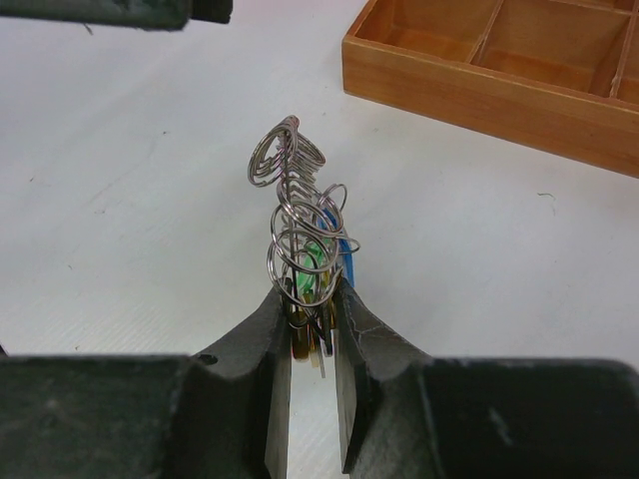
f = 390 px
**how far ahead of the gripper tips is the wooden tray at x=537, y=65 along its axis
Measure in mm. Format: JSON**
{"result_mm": 217}

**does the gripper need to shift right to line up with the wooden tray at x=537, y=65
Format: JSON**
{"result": true}

